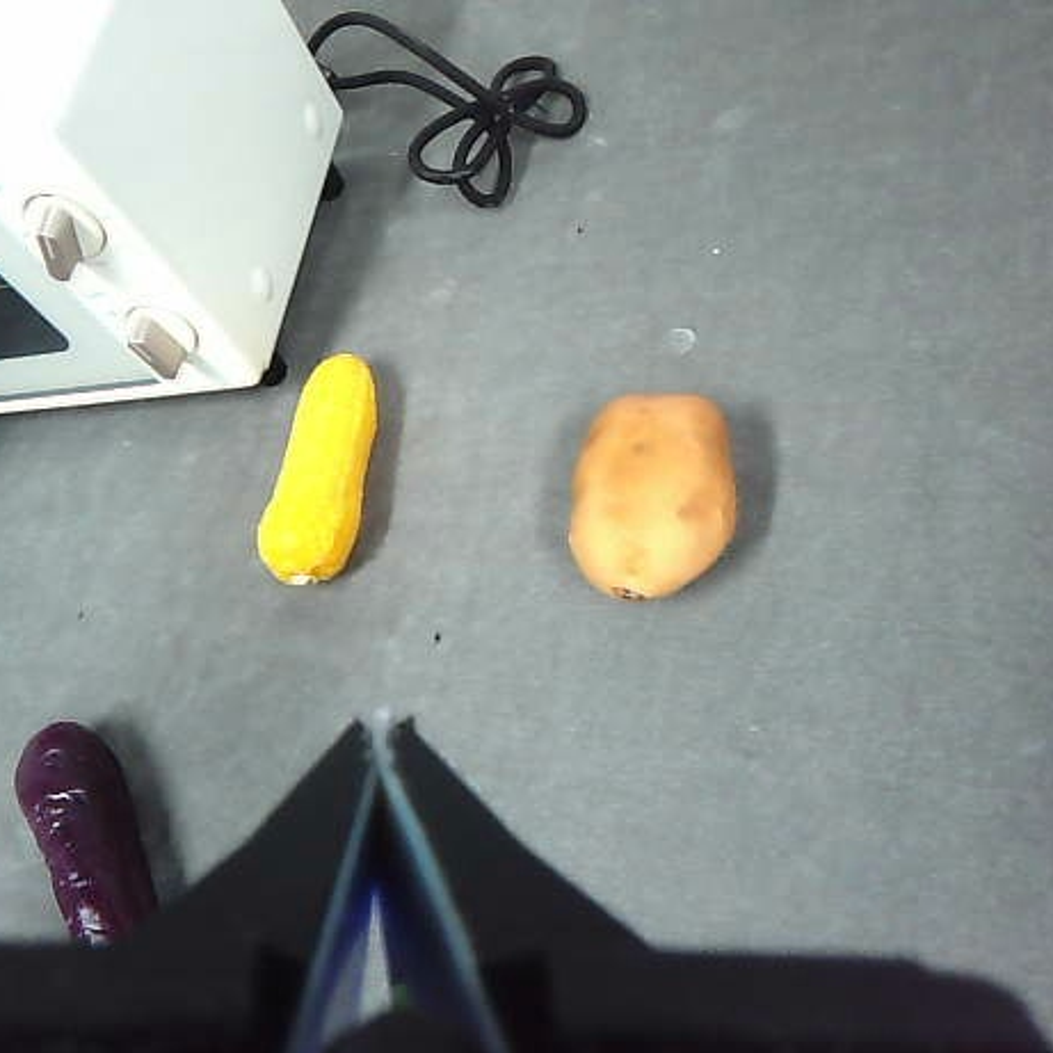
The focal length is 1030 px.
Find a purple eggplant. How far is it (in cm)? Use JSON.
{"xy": [81, 828], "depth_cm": 45.0}
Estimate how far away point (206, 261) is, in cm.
50.5
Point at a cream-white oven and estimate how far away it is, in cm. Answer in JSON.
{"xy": [28, 183], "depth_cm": 44.3}
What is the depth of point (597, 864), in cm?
38.9
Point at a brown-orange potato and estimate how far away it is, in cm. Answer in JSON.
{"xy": [654, 492], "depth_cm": 39.2}
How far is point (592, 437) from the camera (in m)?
0.427
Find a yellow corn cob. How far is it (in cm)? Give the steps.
Position in the image: (318, 469)
Edges: (284, 458), (367, 485)
Size in pixels = √((367 - 284)² + (485 - 458)²) = 87 px
True size ≈ 4.2 cm
Distance from the camera = focal length · true size / size in pixels = 1030 · 4.2 / 87 = 49.7 cm
